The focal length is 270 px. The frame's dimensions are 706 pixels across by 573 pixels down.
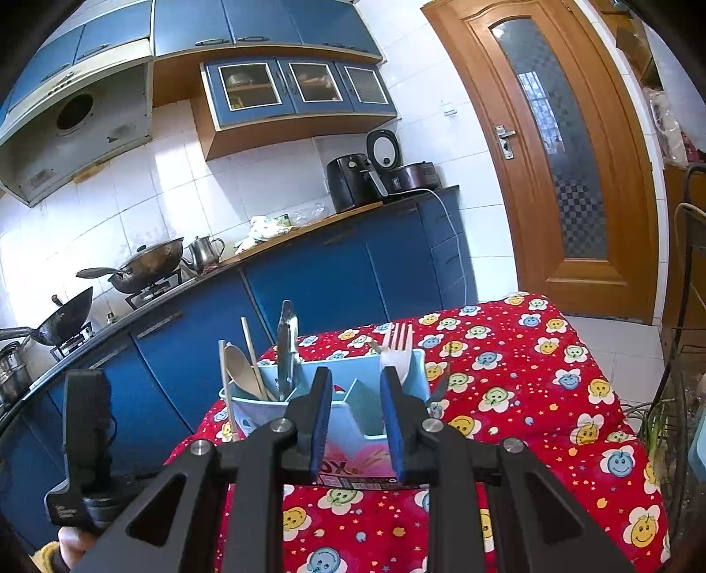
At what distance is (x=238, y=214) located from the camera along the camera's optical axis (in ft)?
3.829

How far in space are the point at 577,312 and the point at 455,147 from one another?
111.6 centimetres

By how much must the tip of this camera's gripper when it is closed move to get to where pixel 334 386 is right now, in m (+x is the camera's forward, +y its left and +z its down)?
(0.121, 0.019, 0.040)

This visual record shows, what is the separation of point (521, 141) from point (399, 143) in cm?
78.1

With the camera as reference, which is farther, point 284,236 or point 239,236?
point 239,236

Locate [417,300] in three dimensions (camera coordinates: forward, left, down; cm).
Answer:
(122.5, -29.4, -2.6)

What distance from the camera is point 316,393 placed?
99 mm

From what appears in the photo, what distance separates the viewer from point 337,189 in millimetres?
1256

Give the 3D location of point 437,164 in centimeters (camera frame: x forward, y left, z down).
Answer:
(136.7, -48.9, -82.8)

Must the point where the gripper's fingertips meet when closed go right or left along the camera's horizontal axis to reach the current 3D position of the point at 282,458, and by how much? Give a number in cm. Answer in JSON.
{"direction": "left", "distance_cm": 2.2}

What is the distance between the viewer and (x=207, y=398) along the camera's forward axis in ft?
2.257

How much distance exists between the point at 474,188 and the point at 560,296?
2.479 feet

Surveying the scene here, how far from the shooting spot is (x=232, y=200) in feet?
3.745

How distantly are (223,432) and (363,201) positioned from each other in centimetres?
113.1

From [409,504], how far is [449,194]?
1.485m

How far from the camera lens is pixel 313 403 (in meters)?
0.093

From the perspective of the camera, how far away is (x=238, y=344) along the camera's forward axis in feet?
2.444

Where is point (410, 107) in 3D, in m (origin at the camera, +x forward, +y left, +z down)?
(1.273, -0.340, -1.192)

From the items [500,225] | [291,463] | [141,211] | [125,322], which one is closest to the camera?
[291,463]

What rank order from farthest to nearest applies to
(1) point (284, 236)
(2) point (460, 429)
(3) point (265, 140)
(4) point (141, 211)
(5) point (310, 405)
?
(3) point (265, 140)
(4) point (141, 211)
(1) point (284, 236)
(2) point (460, 429)
(5) point (310, 405)

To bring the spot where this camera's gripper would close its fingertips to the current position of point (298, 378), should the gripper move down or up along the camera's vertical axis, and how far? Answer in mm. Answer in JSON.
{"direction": "down", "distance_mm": 34}

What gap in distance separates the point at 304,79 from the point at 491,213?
120.7 cm

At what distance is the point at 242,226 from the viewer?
1187 mm

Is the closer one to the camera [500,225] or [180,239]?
[180,239]

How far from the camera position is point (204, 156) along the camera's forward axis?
1.005m

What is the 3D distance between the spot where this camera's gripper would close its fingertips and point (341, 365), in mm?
113

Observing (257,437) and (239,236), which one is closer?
(257,437)
